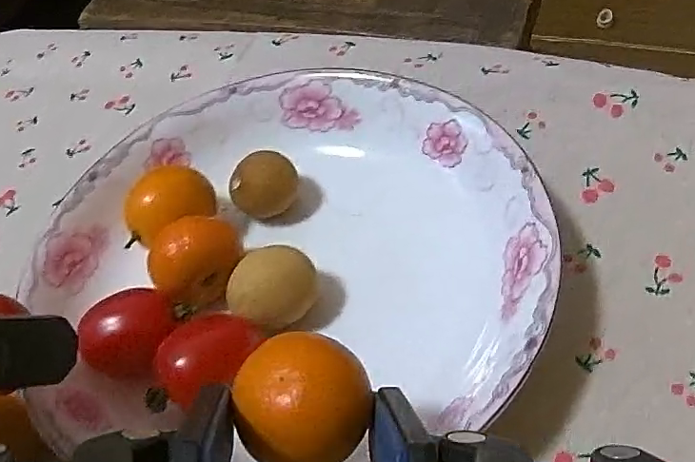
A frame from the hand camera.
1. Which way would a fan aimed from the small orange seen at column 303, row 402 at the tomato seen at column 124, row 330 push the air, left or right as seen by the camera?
left
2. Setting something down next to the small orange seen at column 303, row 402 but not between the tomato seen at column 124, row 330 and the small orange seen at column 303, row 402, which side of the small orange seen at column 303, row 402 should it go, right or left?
right
